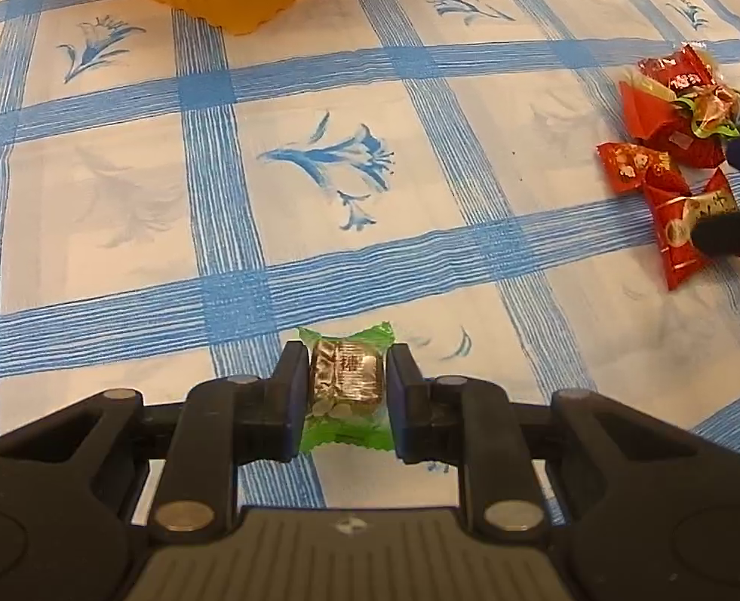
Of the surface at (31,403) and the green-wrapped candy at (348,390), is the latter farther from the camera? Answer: no
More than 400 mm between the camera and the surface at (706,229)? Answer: no
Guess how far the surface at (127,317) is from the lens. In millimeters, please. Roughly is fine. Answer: 199 mm
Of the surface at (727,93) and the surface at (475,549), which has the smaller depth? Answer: the surface at (475,549)
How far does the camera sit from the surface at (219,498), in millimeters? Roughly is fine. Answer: 68 mm
